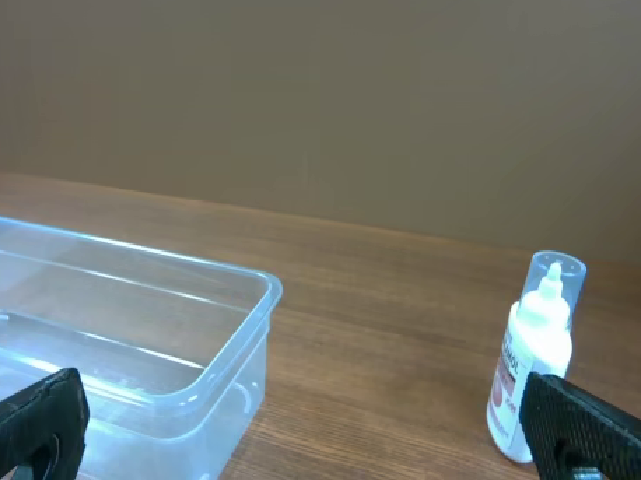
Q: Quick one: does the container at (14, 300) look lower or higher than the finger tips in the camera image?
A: higher
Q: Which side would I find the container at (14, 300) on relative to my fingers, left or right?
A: left
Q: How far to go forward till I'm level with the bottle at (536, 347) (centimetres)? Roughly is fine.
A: ~14 centimetres
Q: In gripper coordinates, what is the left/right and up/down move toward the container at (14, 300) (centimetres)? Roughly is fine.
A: 28 centimetres to the left, then 16 centimetres down
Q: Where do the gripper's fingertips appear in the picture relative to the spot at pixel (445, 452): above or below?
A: above
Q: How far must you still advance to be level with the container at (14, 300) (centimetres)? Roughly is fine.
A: ~27 centimetres
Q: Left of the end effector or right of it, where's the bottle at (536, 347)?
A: right
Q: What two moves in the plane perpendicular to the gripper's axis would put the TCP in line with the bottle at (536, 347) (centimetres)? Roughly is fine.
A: 13 centimetres to the right, then 10 centimetres down
